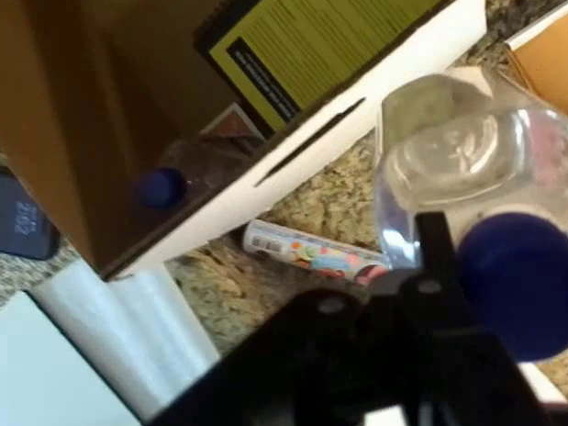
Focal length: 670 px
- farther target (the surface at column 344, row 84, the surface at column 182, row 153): surface at column 182, row 153
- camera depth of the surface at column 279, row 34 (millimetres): 629
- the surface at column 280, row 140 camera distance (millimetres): 419
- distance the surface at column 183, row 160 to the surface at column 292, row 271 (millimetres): 203
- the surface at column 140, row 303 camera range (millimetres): 618
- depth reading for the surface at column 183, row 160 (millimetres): 553
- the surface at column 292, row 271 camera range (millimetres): 705
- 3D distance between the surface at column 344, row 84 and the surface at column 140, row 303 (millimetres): 310
